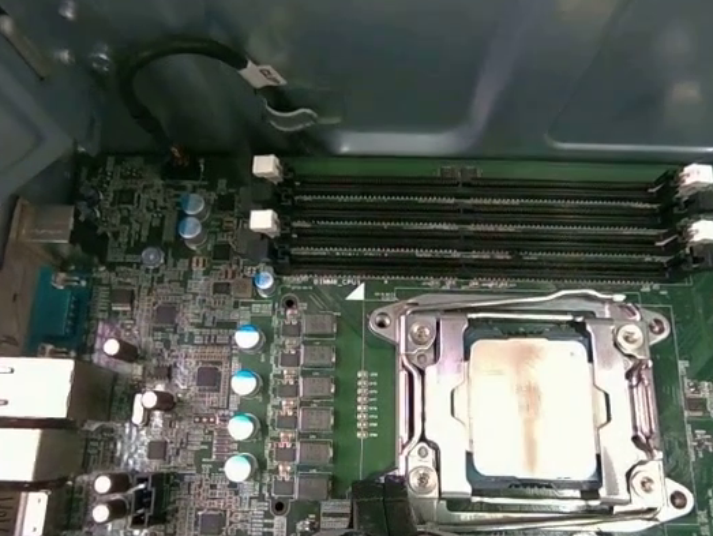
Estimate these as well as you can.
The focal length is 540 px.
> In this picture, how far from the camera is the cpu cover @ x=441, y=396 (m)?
That's 0.172 metres.
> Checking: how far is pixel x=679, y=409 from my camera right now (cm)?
About 17.8 centimetres from the camera.
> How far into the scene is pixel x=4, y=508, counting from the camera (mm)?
The depth is 151 millimetres.
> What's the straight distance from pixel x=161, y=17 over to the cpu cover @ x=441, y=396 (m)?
Somewhere around 0.135 metres.
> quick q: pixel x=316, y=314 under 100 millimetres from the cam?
No
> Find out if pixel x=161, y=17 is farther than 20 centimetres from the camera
No
